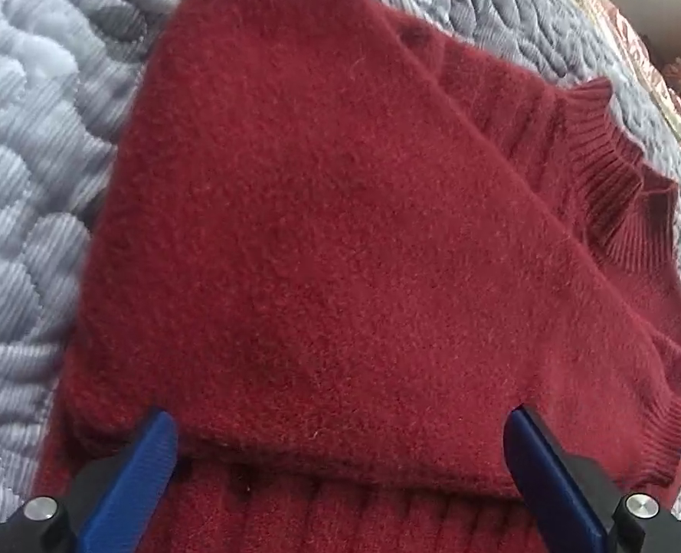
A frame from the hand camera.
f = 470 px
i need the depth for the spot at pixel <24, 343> Approximately 0.102 m.
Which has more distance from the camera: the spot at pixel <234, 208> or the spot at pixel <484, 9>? The spot at pixel <484, 9> is more distant.
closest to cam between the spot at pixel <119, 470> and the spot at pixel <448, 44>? That's the spot at pixel <119, 470>.
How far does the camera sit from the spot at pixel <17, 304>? About 0.101 m.
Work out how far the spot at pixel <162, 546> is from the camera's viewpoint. I'd estimate 0.107 m.
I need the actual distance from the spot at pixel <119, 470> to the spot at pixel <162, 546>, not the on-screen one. They're about 0.041 m apart.
